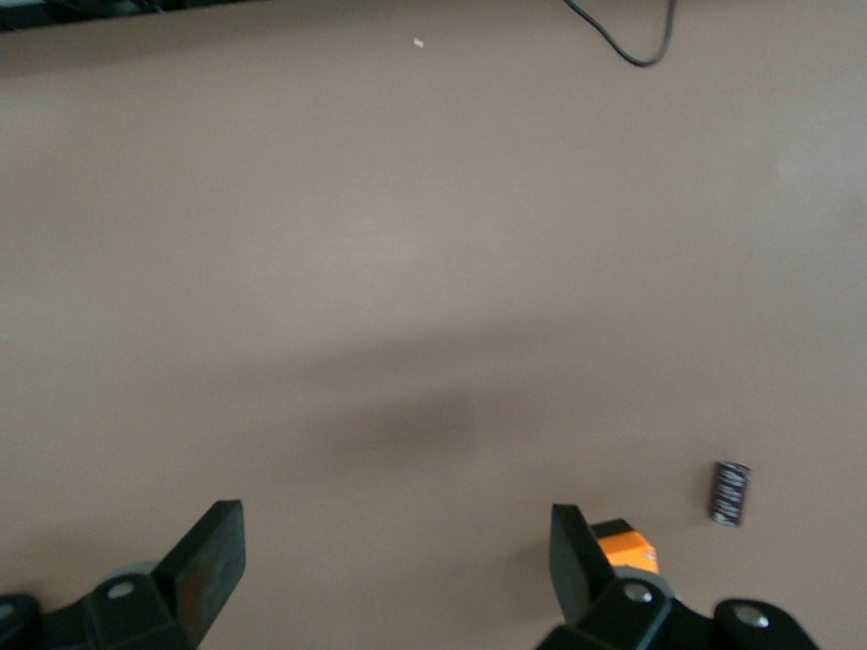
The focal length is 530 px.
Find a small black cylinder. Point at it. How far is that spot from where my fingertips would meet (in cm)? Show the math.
Where the fingertips would meet: pixel (402, 517), depth ≈ 16.4 cm
Small black cylinder: pixel (733, 474), depth ≈ 54.2 cm
Ahead = object depth − fingertip depth = 54.2 − 16.4 = 37.8 cm
Right of the fingertips ≈ 32.0 cm
Down from the fingertips ≈ 9.4 cm
Total distance = √(ahead² + right² + down²) = √(37.8² + 32.0² + 9.4²) = 50.4 cm
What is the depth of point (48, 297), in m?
0.50
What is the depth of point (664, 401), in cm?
55.0
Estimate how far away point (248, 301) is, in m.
0.51
